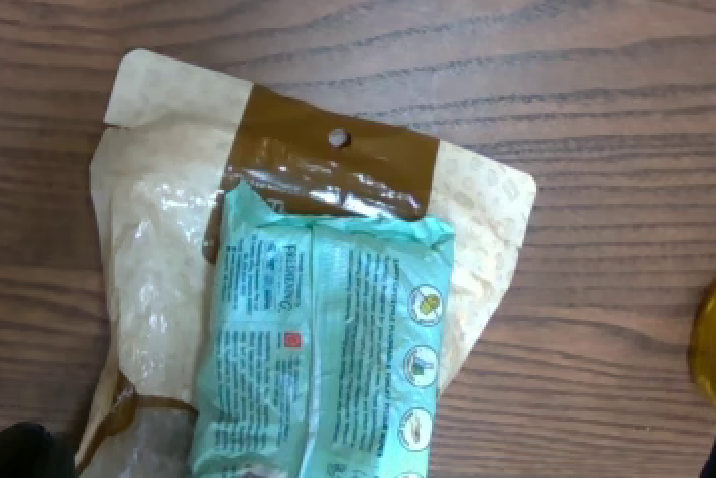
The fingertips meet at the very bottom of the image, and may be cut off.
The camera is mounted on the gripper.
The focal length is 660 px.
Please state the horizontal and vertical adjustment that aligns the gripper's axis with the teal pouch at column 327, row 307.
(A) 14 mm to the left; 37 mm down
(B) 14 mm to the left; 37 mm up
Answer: (A)
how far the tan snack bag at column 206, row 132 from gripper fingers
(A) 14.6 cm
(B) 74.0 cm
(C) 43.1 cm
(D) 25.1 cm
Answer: (A)
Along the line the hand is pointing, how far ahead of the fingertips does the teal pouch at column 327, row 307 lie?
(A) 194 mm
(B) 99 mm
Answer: (B)
